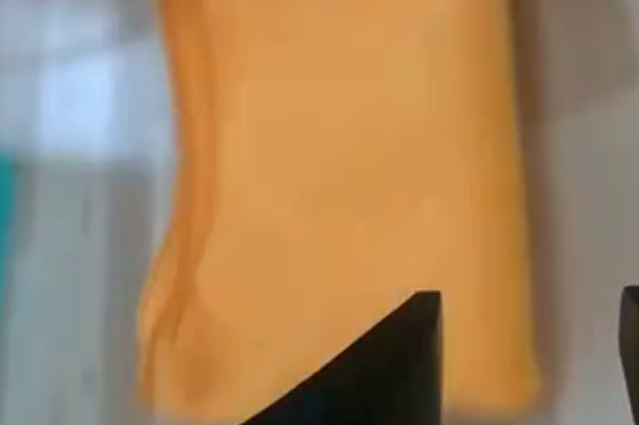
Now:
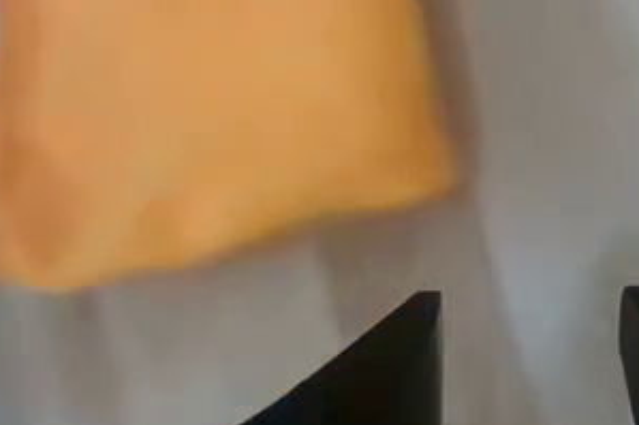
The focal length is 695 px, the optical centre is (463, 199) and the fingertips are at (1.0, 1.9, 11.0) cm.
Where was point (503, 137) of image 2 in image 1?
[587, 355]
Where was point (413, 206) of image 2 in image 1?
[509, 415]
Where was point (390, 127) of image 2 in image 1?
[495, 351]
